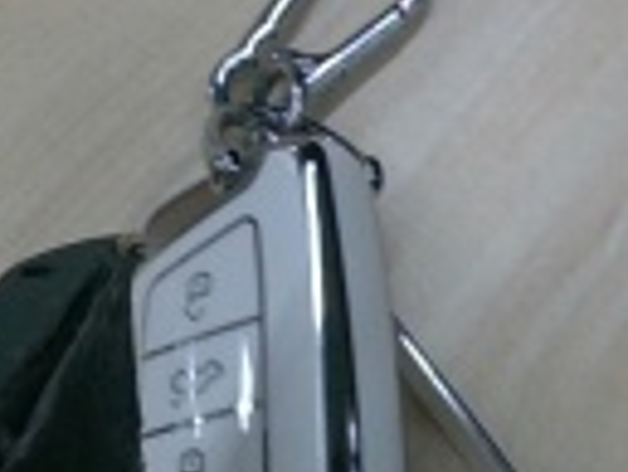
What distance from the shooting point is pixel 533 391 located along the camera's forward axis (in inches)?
5.80

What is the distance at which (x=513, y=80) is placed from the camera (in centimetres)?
16.8

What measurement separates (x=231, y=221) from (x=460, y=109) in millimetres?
51

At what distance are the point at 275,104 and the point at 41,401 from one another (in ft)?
0.31

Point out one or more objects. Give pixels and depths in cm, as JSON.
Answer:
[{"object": "white car key fob", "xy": [255, 450], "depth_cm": 12.2}, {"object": "carabiner", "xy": [328, 12], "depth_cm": 17.7}]

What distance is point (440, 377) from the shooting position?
5.77 inches

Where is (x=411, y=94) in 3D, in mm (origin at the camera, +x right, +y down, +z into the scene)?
(16, -23, 169)

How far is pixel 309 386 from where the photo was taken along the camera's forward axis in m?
0.12

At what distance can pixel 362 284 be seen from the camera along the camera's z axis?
0.13 meters

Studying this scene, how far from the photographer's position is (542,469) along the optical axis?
0.14 metres

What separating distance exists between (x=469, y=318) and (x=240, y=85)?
5.3cm

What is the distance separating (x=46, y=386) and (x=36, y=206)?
0.09 meters

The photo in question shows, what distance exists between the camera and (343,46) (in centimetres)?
17.1

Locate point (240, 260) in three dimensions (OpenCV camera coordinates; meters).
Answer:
(-0.009, 0.003, 0.130)

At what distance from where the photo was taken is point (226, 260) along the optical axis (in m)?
0.13
